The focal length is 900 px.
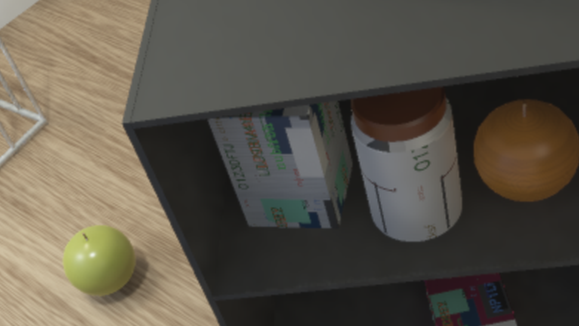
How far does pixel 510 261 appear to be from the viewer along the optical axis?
0.616m

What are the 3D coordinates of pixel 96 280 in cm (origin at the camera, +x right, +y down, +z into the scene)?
(-18.8, 11.5, 87.3)

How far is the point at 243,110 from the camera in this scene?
0.517 metres

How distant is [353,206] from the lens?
26.82 inches

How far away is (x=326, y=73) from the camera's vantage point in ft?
1.705

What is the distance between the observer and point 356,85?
1.663ft

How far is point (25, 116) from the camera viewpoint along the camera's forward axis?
1141mm

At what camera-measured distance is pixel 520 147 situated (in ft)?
1.981

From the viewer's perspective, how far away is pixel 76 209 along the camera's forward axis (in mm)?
1011

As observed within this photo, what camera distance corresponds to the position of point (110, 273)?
0.874 m
